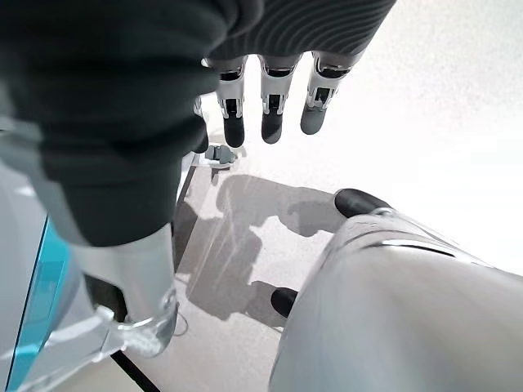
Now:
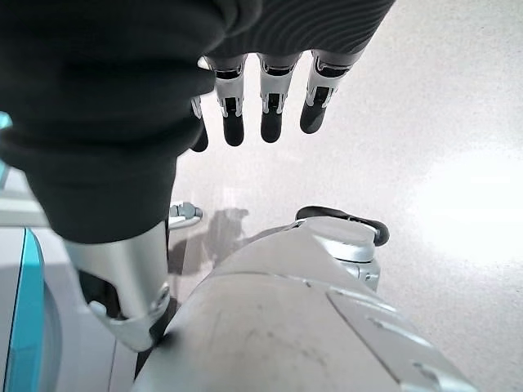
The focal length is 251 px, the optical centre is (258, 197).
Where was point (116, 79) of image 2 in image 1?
on the gripper
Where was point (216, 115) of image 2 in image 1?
hidden
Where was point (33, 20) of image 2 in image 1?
on the gripper
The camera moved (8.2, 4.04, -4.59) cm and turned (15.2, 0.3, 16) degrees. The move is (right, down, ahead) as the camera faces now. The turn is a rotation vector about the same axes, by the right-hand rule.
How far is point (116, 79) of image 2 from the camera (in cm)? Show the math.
In image 1: it moves with the camera, so can't triangulate
Estimated depth: about 4.3 cm
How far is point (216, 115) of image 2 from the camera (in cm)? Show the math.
In image 1: hidden, so can't triangulate
Estimated depth: about 83.8 cm
